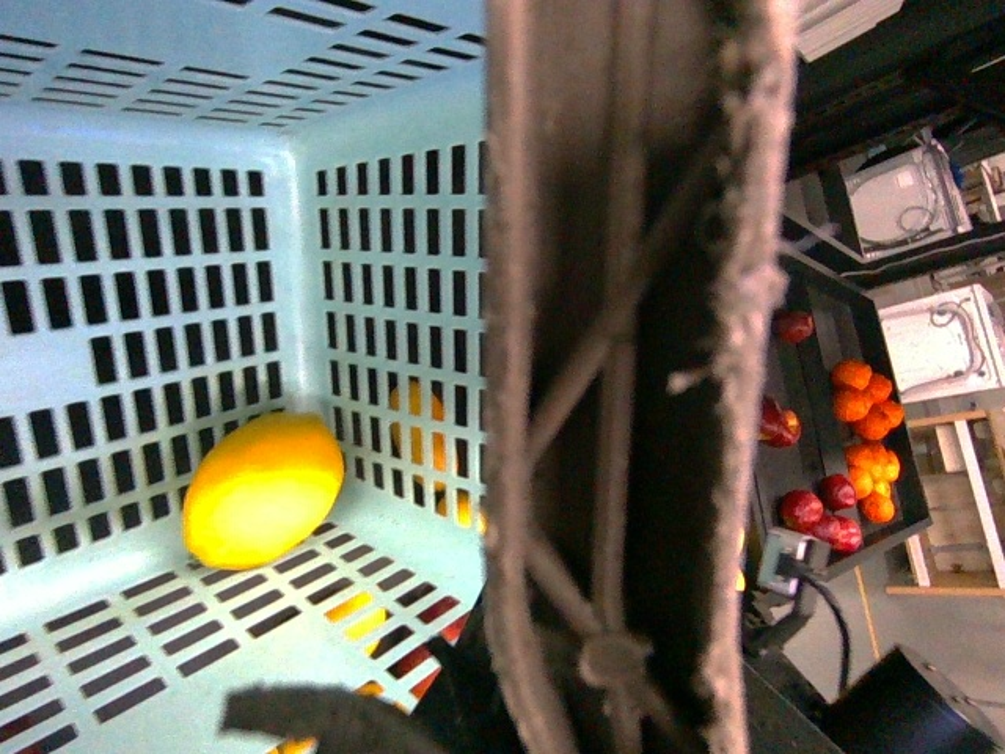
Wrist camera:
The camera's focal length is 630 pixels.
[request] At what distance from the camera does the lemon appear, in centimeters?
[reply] Around 29 cm
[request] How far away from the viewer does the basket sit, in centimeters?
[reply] Around 27 cm
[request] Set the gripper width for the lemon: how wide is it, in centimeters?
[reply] Around 8 cm
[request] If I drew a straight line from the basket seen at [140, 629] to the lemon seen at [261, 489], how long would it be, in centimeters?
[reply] Around 8 cm
